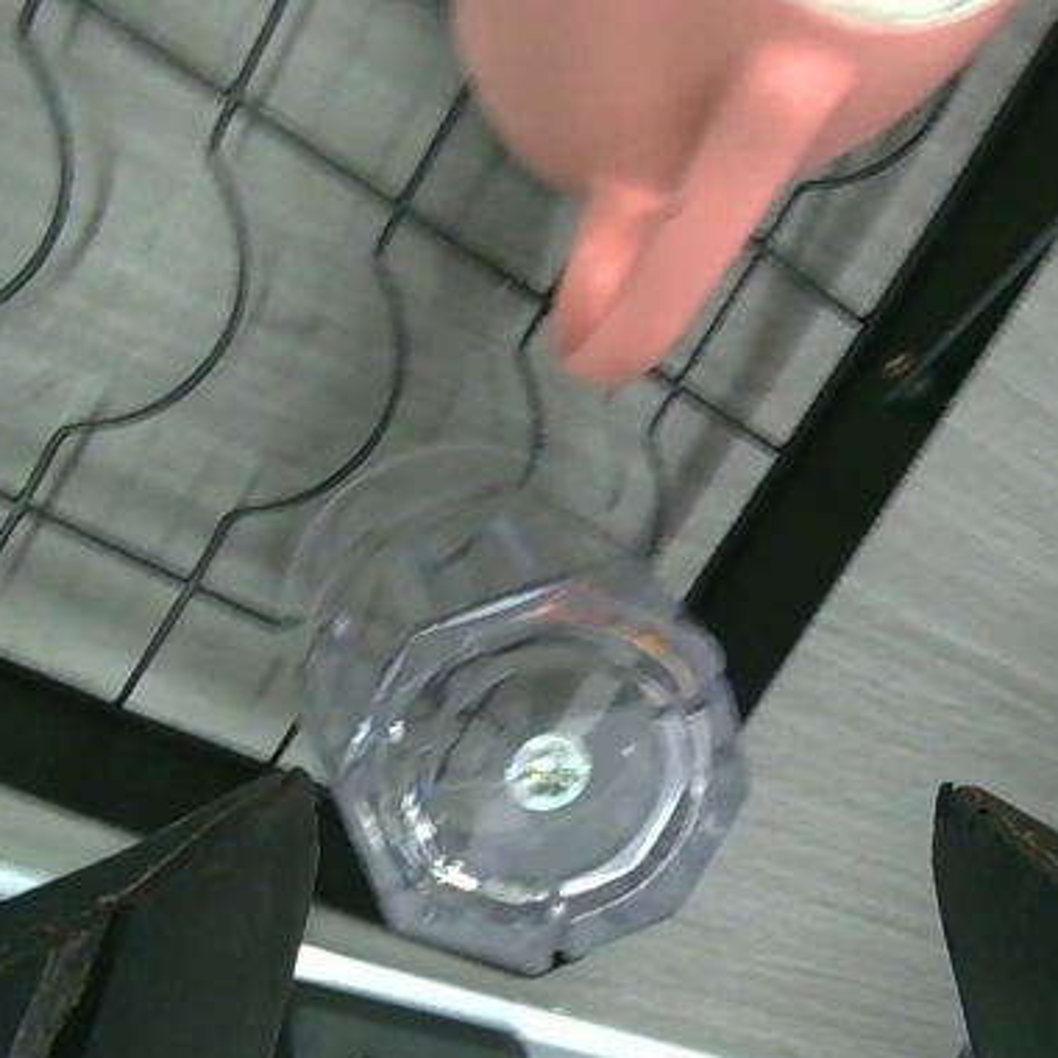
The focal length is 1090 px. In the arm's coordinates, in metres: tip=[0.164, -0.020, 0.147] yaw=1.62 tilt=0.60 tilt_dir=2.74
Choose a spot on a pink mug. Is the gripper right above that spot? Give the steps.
Pink mug: pixel (677, 112)
Spot straight below the gripper: (578, 729)
Offset right in the picture ~ 0.018 m
Offset up in the picture ~ 0.090 m
Picture right, in the arm's axes = (cos(yaw), sin(yaw)) = (cos(1.62), sin(1.62)) = (-0.049, 0.999)
Picture up, in the arm's axes = (-sin(yaw), cos(yaw)) = (-0.999, -0.049)
Move = offset right * picture right + offset up * picture up = 0.018 * (-0.049, 0.999) + 0.090 * (-0.999, -0.049) = (-0.091, 0.014) m
Target = tip + move = (0.164, -0.020) + (-0.091, 0.014) = (0.073, -0.006) m
Length of the move = sqrt((-0.091)**2 + 0.014**2) = 0.092 m
Lined up (within 0.02 m)? 0.092 >= 0.02, so no
